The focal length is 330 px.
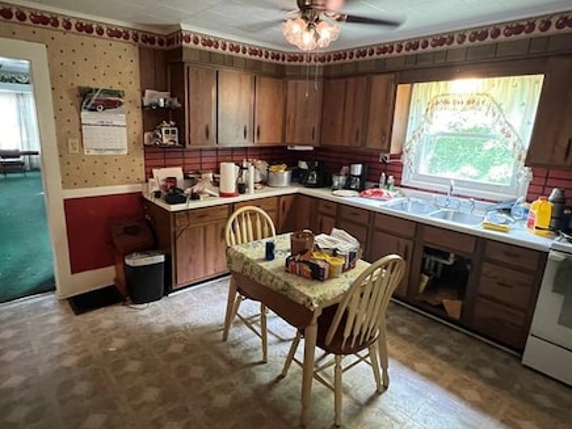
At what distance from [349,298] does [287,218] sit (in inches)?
90.3

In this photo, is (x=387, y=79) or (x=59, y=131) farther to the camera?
(x=387, y=79)

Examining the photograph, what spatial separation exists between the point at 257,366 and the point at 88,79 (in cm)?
271

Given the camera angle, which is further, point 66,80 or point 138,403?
point 66,80

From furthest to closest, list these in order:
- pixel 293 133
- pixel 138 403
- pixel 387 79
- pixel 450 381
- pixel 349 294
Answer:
1. pixel 293 133
2. pixel 387 79
3. pixel 450 381
4. pixel 138 403
5. pixel 349 294

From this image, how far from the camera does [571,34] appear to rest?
2286mm

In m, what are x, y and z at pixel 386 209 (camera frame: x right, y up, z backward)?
(0.91, 0.05, -3.08)

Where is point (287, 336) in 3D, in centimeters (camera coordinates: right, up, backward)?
(1, -94, -259)

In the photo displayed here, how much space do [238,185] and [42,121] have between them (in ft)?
5.84

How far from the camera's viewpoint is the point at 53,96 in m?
2.60

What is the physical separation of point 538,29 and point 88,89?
3.52 metres

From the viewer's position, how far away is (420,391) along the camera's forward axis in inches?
84.4

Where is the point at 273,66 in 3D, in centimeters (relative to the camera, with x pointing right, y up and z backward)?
(-15, 168, -371)

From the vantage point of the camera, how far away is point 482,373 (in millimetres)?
2343

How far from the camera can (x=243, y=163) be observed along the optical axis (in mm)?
3839

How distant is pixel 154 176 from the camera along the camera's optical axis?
3.24 meters

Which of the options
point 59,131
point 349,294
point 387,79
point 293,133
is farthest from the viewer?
point 293,133

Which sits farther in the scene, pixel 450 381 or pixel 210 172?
pixel 210 172

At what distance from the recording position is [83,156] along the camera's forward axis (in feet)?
9.34

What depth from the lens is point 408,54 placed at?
3134 millimetres

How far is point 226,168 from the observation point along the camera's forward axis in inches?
127

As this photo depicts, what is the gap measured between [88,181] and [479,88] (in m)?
3.59

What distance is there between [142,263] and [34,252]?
2.05 m
